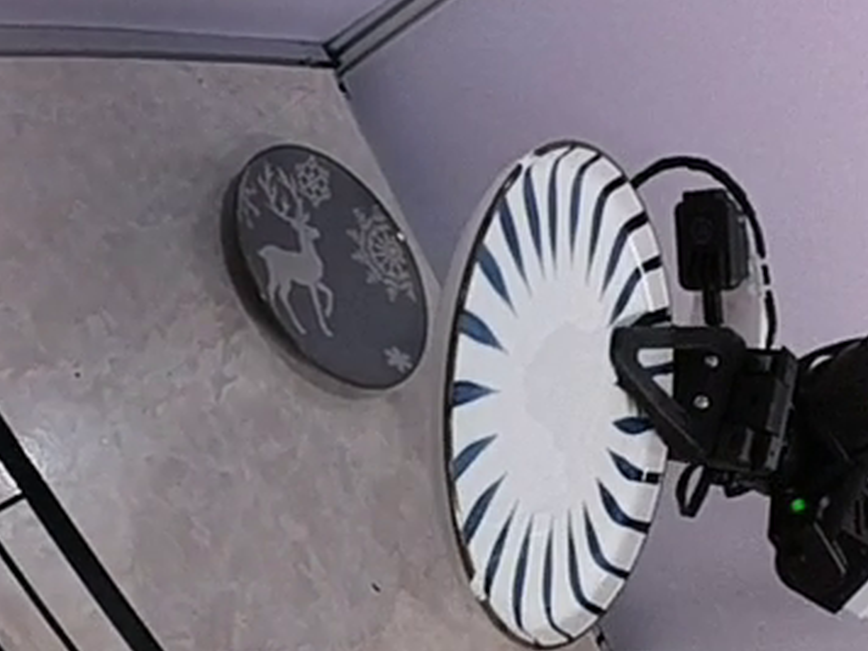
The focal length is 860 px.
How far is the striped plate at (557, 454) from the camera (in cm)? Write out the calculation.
Real span: about 19.4 cm
Edges: (551, 645), (559, 145)
Apparent span = sqrt((559 - 551)^2 + (645 - 145)^2) = 500 px
Distance from the camera = focal length * real span / apparent span = 860 * 19.4 / 500 = 33.4 cm
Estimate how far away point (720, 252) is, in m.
0.418
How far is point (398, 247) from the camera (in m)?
0.761
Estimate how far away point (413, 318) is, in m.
0.734
